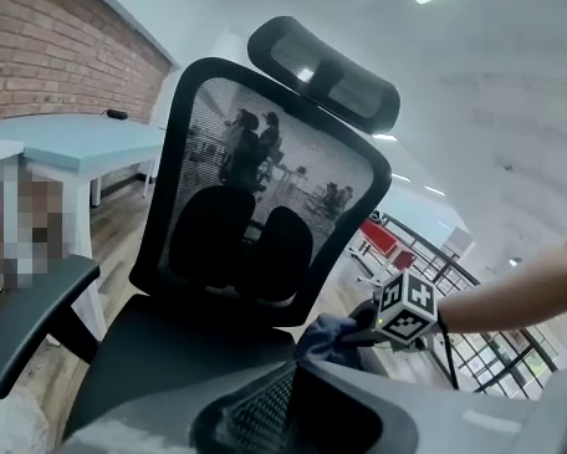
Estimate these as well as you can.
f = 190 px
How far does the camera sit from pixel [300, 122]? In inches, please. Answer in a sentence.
Looking through the camera, pixel [300, 122] is about 16 in away.
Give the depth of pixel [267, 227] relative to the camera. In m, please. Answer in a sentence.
The camera is separated from pixel [267, 227] by 0.42 m.
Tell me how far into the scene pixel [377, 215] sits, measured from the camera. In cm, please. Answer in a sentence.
The distance between the lens and pixel [377, 215] is 277 cm.
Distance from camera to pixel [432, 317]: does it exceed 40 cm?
No.
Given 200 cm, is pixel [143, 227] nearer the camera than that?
Yes.
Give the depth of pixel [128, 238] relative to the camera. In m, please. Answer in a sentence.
The distance from the camera to pixel [128, 238] is 1.17 m.
